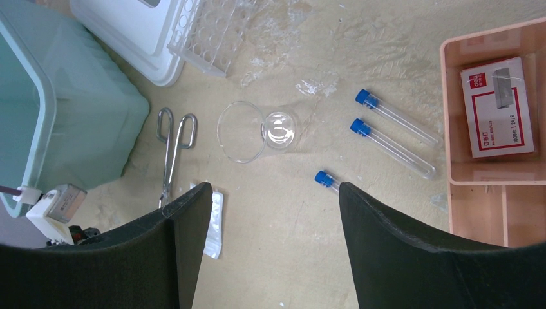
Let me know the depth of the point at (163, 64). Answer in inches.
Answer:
14.9 inches.
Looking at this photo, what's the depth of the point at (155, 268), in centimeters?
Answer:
8.1 centimeters.
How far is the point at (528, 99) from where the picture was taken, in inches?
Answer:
7.9 inches.
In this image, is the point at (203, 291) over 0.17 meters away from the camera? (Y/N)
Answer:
Y.
